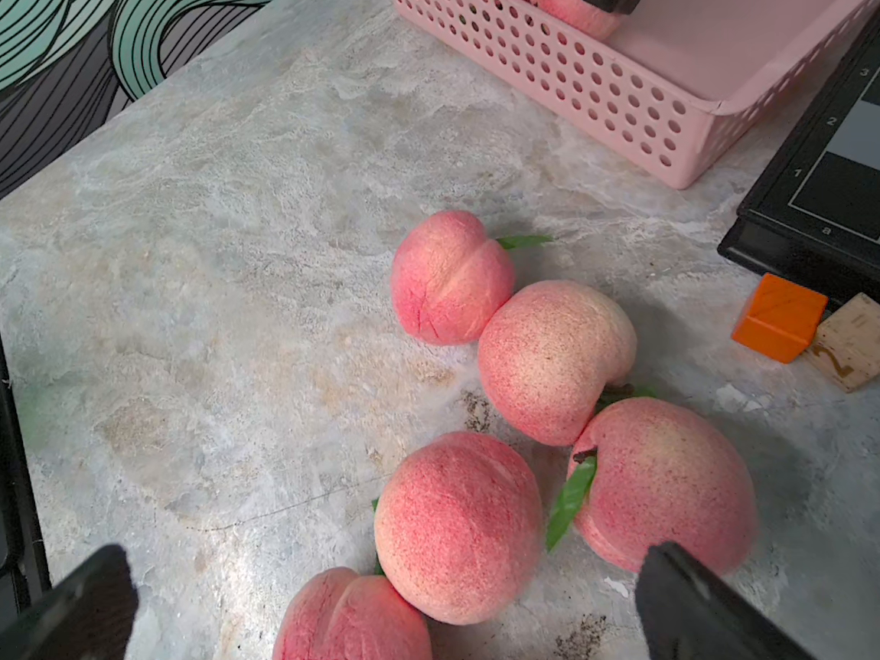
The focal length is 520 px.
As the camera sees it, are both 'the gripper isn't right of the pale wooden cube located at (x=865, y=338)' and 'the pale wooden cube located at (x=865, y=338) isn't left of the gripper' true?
yes
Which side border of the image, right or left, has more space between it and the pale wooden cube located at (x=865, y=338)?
left
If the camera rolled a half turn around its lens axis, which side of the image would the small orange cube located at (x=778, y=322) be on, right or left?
left
